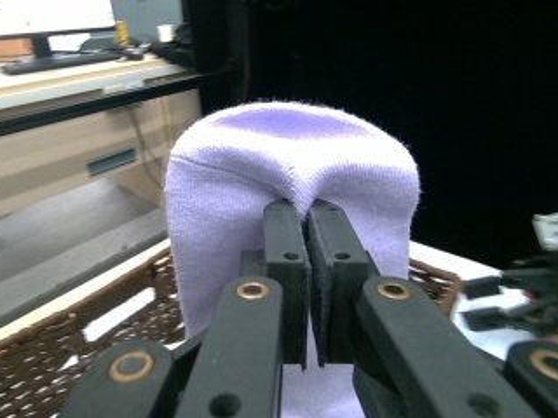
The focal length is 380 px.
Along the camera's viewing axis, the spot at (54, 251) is 1.64m out.
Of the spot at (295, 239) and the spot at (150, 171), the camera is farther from the spot at (150, 171).
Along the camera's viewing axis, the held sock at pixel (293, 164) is 0.10m out.
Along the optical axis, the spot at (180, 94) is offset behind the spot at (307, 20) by 0.27m.
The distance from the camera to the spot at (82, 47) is 1.68m.
